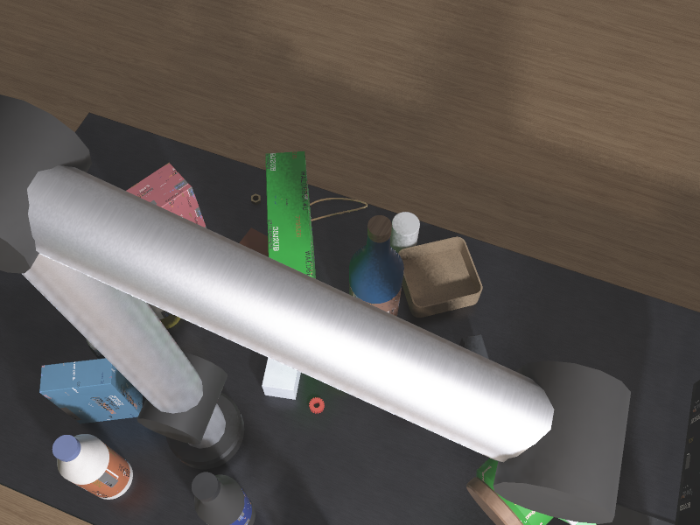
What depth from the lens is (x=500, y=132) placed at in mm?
2339

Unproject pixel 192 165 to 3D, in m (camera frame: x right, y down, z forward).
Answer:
(-0.285, -0.175, 1.284)

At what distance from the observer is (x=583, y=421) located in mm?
488

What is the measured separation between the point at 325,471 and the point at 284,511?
0.080 meters

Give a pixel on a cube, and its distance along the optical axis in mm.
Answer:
(280, 380), 1047 mm

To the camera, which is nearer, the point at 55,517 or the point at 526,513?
the point at 526,513

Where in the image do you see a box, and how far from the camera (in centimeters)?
[90,390], 94.3 centimeters

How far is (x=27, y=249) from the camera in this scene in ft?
1.531

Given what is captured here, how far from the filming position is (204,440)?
0.979m

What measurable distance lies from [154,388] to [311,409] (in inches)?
13.56

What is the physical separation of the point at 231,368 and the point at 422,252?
0.364 m

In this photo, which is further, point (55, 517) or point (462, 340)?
point (55, 517)

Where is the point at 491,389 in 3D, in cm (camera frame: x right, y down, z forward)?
(9.8, 8.8, 49.0)

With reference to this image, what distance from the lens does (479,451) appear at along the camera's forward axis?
0.504m

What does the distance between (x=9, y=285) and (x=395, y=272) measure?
2.173 ft

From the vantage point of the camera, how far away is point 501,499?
0.720 m

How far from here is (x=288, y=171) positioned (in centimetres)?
92.8

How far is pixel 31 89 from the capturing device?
2.423m

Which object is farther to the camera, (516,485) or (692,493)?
(692,493)
